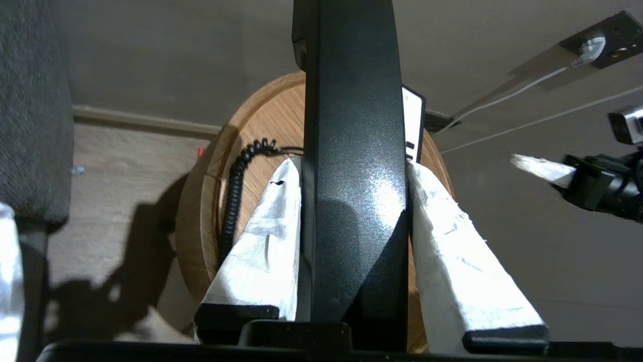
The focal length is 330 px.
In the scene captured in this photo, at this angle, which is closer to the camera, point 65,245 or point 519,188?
point 65,245

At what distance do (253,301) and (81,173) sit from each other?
0.858 meters

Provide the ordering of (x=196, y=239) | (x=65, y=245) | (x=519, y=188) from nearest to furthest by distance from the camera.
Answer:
(x=196, y=239) → (x=65, y=245) → (x=519, y=188)

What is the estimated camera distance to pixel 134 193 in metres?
0.787

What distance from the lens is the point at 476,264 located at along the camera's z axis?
0.232ft

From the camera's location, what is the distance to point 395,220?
9.6 centimetres

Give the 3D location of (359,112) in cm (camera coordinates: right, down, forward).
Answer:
(1.2, -2.3, 10.5)

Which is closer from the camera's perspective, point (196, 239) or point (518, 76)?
point (196, 239)

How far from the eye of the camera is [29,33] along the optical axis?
31.7 centimetres

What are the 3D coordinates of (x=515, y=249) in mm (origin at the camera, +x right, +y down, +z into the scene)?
(596, 202, 992)

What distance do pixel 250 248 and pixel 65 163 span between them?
2.201 feet

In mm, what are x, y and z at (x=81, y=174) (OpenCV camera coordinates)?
(-549, -20, 732)

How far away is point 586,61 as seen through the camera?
591 millimetres

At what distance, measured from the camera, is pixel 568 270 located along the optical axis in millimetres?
870

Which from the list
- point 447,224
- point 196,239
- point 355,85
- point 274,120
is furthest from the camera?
point 274,120

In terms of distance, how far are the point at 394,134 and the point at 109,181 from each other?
84.1cm

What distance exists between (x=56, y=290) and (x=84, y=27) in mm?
562

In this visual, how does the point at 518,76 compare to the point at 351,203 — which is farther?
the point at 518,76

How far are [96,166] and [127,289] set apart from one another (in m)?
0.297

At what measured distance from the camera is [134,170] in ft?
2.592

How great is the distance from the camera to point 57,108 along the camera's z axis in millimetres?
464

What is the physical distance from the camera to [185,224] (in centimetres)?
34.6

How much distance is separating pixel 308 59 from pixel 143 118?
0.780 metres
